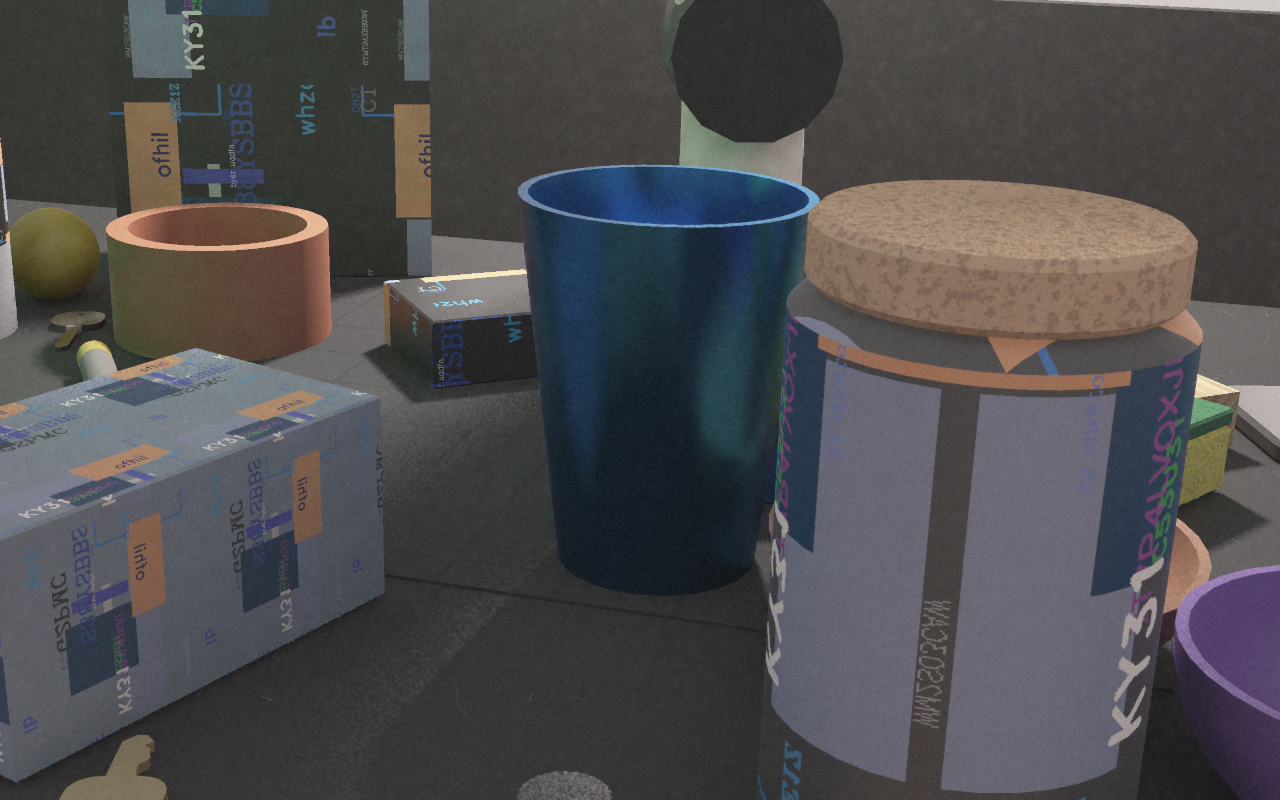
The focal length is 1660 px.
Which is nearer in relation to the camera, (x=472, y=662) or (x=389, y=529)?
(x=472, y=662)

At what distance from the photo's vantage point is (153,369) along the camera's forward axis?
19.07 inches

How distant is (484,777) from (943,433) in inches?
6.18

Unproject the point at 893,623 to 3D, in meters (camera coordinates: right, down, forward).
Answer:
(0.049, 0.043, 0.319)

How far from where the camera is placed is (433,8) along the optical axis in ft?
3.775

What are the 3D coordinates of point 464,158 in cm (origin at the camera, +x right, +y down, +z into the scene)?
(-12.5, -17.2, 117.9)

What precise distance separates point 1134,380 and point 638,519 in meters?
0.205

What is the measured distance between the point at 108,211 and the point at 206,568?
590mm

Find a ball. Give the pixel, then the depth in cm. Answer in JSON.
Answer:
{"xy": [53, 253], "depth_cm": 75.7}

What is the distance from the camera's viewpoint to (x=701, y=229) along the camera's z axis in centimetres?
44.5

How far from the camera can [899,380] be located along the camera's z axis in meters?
0.305

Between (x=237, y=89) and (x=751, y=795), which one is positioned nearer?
(x=751, y=795)

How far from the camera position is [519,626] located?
0.474 metres

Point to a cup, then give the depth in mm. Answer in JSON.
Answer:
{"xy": [660, 363], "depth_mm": 461}

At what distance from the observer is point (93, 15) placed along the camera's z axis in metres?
1.213

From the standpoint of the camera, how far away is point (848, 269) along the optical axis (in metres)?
0.313

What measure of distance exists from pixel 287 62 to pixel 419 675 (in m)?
0.438

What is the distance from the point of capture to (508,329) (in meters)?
0.675

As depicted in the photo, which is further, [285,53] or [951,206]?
[285,53]
